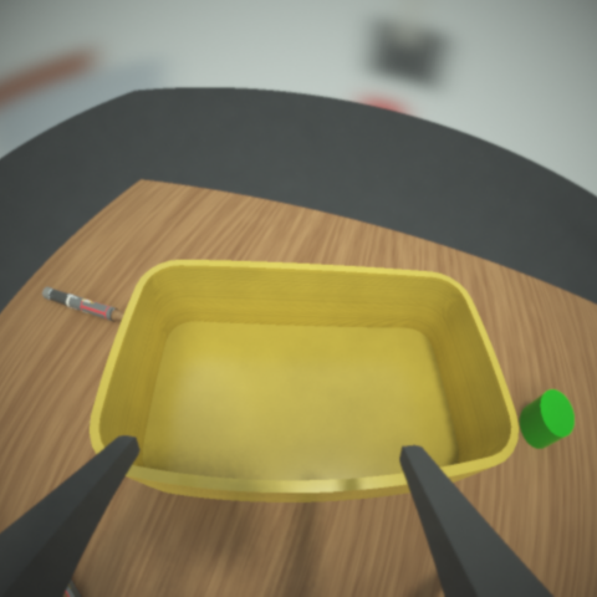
Please report the up or down distance, in the wrist camera image, between the gripper's pointing line and the pen at (83,305).
=> up 1.0cm
Please report the up or down distance, in the wrist camera image, between the gripper's pointing line and the surface at (368,229).
=> up 6.2cm
What distance along the pointing axis separates the jaws from the bin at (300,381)?
=> 10.9cm
How far does the arm still need to advance before the fingertips are even with the cylinder?
=> 6.6cm
Is the cylinder left or right of the robot hand?
=> right
Determine whether the surface at (508,360) is within 12cm of the end-effector fingertips. Return a boolean.
=> false
